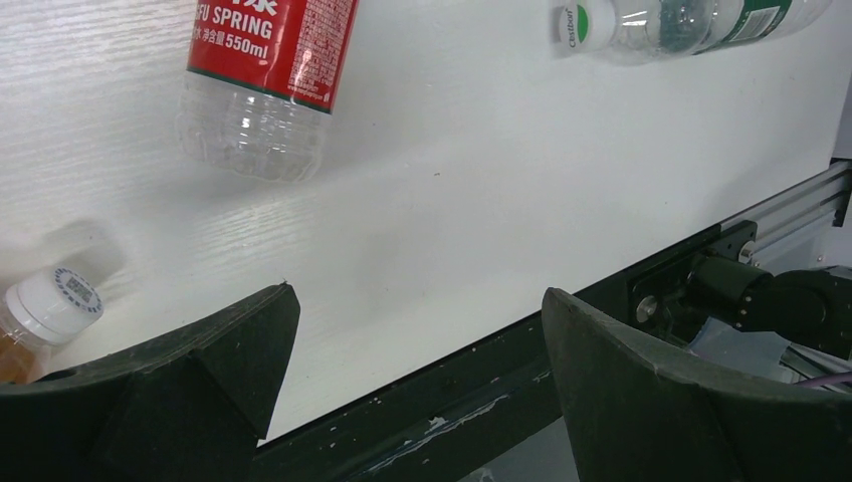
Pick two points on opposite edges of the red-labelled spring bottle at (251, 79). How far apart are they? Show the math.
True size: about 5.9 cm
Edge pixels: (187, 69), (335, 94)
Apparent size = sqrt((335 - 187)^2 + (94 - 69)^2) = 150 px
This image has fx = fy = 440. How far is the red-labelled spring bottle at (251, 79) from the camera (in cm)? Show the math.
Depth = focal length * true size / apparent size = 440 * 5.9 / 150 = 17.3 cm
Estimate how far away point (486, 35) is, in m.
0.27
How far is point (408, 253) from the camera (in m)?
0.30
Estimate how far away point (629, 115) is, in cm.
35.1
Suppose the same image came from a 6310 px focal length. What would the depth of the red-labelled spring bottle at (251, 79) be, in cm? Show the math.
Depth = focal length * true size / apparent size = 6310 * 5.9 / 150 = 248.2 cm
